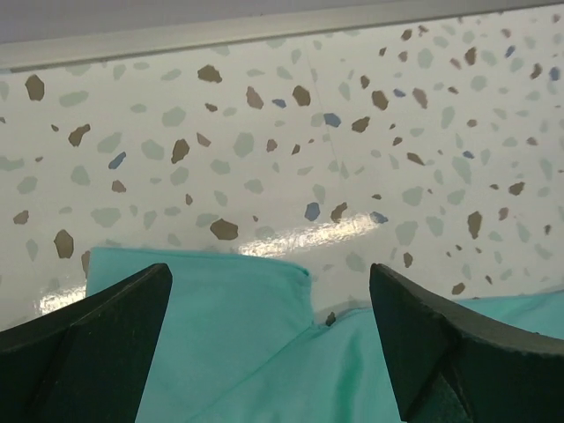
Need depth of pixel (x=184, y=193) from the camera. 26.1 cm
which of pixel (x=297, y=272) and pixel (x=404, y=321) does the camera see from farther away pixel (x=297, y=272)
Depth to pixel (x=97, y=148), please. 25.4 cm
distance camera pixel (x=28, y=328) 8.2 cm
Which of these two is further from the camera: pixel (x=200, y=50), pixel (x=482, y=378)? pixel (x=200, y=50)
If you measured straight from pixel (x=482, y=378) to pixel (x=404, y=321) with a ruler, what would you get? 4.1 cm
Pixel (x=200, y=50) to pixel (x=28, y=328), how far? 25.6 cm
